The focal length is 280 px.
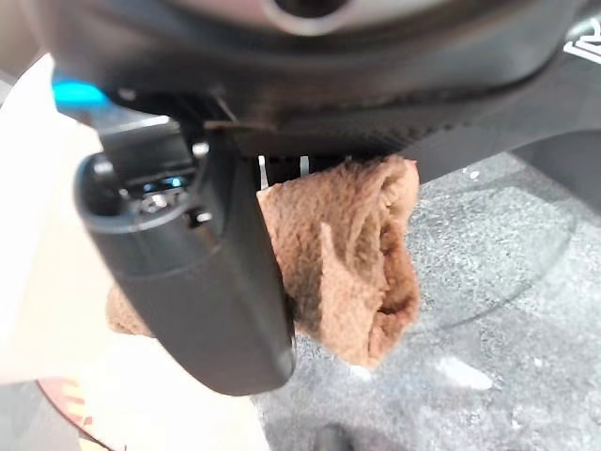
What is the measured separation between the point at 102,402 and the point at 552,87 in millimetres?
1101

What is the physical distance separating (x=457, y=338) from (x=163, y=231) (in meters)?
0.491

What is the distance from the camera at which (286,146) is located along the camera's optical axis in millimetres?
72

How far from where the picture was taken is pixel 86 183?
57 millimetres

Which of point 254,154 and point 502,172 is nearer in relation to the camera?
point 254,154

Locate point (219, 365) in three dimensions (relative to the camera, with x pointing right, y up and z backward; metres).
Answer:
(-0.023, -0.039, -0.085)

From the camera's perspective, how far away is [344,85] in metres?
0.052

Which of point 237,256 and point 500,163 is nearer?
point 237,256

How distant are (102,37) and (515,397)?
53.9 centimetres

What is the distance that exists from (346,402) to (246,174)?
20.30 inches

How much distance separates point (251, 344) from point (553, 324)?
487 mm

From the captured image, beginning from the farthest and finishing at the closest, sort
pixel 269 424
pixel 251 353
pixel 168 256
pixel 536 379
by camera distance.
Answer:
pixel 269 424, pixel 536 379, pixel 251 353, pixel 168 256

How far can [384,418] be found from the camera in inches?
17.81

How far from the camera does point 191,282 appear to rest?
0.215 feet

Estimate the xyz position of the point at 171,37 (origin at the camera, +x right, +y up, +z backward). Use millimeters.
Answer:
(-19, 29, -43)

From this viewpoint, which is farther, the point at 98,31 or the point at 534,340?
the point at 534,340

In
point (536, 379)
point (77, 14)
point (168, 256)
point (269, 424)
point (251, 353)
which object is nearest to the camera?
point (77, 14)

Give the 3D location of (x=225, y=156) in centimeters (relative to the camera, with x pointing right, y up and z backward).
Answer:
(-1.6, 1.8, -6.4)

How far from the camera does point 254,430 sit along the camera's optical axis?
22.20 inches

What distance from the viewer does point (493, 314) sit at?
16.68 inches

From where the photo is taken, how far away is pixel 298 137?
0.069 metres

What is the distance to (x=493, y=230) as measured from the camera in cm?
45.7

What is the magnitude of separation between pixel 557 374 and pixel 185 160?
0.525 m
